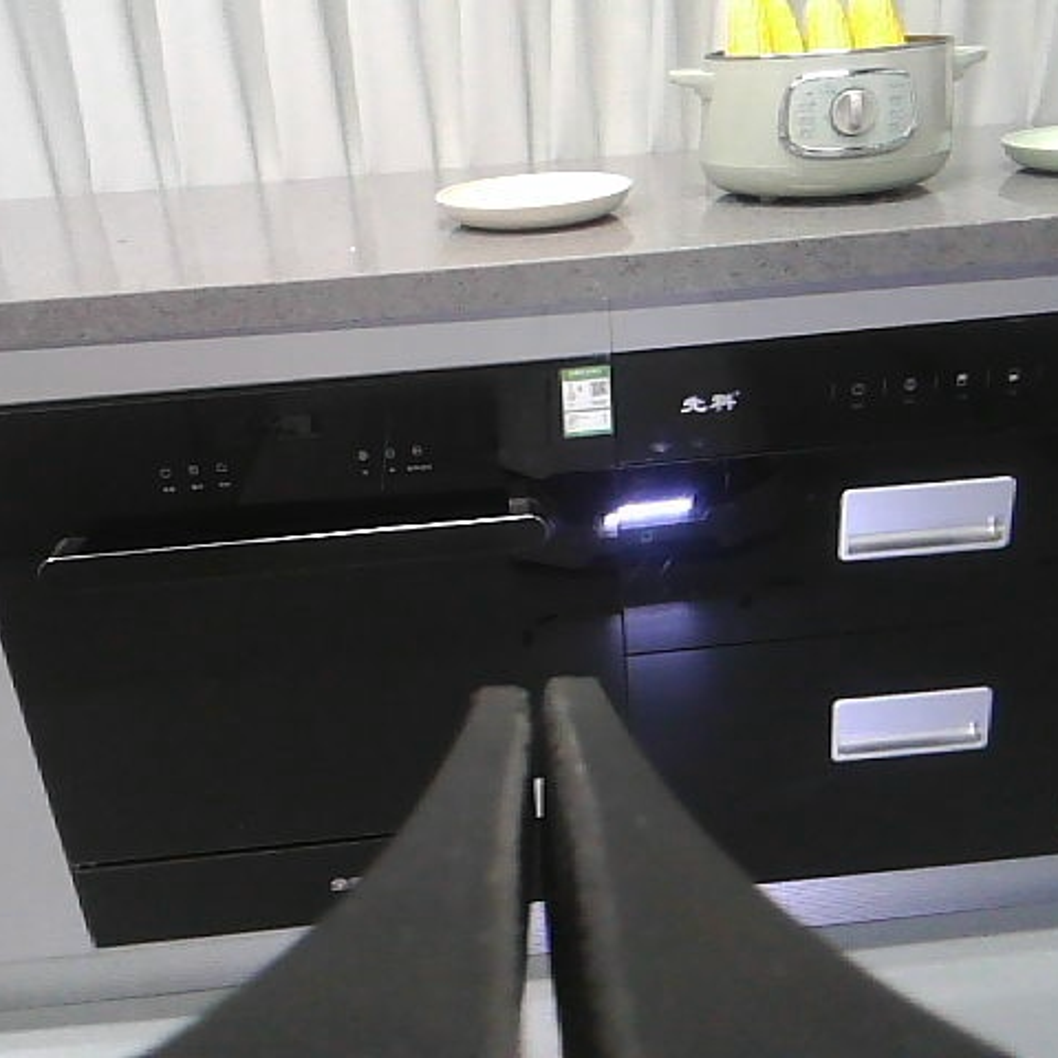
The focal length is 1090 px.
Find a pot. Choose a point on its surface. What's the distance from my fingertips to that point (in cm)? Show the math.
Where the fingertips would meet: pixel (532, 756), depth ≈ 12.0 cm
Pot: pixel (814, 122), depth ≈ 98.3 cm
Forward = object depth - fingertip depth = 98.3 - 12.0 = 86.3 cm
Right of the fingertips ≈ 25.5 cm
Down from the fingertips ≈ -35.6 cm
Straight-line distance = sqrt(forward^2 + right^2 + down^2) = sqrt(86.3^2 + 25.5^2 + (-35.6)^2) = 96.8 cm
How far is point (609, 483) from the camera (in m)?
1.004
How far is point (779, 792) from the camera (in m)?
1.162
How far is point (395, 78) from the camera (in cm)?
144.3
